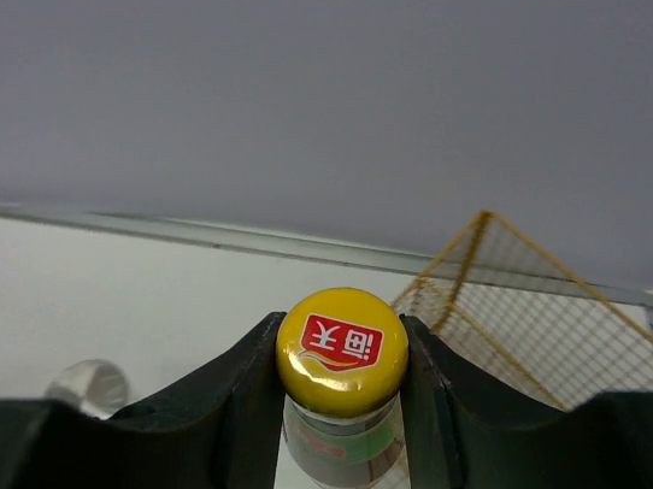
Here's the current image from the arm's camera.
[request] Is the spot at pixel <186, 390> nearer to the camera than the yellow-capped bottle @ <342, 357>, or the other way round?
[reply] The spot at pixel <186, 390>.
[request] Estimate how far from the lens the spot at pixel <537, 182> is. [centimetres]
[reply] Around 52.6 centimetres.
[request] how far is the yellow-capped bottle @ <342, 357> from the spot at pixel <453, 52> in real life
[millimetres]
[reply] Around 386 millimetres.
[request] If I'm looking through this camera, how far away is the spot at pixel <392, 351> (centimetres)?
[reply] Around 11.5 centimetres.
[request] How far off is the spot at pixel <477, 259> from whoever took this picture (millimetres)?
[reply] Around 645 millimetres.
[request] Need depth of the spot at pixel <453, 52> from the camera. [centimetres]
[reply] Around 42.4 centimetres.
